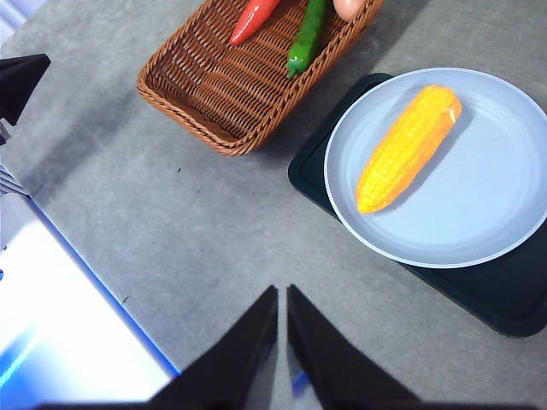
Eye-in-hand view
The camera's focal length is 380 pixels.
**Question:** Where in the image do you see the yellow-orange ridged toy corn cob, and how far from the camera (in mm)?
**Answer:** (408, 148), 337 mm

